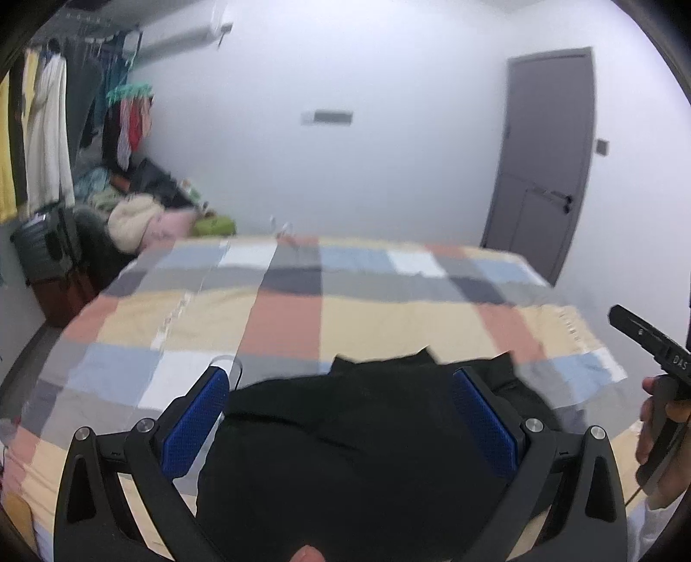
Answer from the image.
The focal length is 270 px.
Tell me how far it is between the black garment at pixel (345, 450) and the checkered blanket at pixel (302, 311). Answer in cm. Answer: 46 centimetres.
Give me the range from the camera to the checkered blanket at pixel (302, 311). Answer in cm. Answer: 69 centimetres.
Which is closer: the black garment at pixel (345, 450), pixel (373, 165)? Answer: The black garment at pixel (345, 450).
